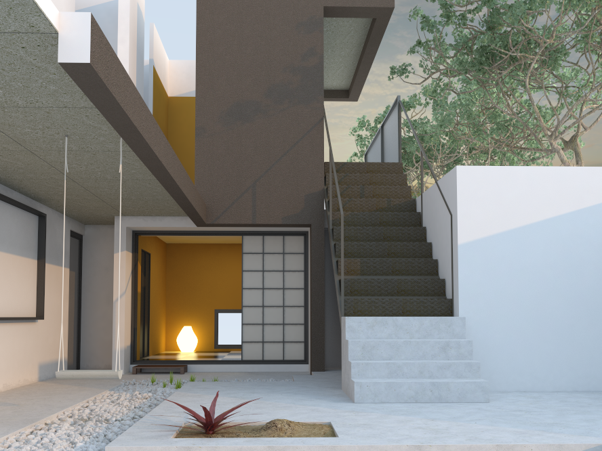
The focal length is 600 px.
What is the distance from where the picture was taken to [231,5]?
8519 mm

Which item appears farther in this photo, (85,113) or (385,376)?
(385,376)

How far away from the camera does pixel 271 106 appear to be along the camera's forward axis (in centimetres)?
833

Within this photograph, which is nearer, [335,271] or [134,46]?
[335,271]

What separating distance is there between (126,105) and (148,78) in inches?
342

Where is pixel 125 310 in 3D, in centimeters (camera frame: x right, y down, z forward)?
(-243, 118, 818)

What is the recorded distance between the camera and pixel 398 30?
21.3 m

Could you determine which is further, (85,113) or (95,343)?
(95,343)

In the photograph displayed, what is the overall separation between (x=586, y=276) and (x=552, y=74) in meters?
4.41

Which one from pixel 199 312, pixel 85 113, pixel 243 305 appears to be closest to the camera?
pixel 85 113

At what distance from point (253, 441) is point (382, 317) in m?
2.53

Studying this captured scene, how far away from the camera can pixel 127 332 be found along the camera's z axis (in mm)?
8262

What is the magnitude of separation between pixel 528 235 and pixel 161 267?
22.4 ft

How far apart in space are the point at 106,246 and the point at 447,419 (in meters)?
6.39

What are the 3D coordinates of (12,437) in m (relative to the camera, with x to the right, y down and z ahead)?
(-1.96, 1.44, 3.92)

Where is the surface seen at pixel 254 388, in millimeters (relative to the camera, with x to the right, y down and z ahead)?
(-474, 1662, 5982)

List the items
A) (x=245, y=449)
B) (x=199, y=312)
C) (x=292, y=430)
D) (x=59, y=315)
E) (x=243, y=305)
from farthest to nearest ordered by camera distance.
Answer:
1. (x=199, y=312)
2. (x=243, y=305)
3. (x=59, y=315)
4. (x=292, y=430)
5. (x=245, y=449)

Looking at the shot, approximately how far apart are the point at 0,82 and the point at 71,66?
0.87 metres

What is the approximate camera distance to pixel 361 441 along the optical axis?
3435mm

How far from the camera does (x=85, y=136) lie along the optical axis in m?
4.68

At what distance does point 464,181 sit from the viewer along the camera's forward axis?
20.0 ft

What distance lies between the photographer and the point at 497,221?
19.8 feet

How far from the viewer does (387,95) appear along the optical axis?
21.0m
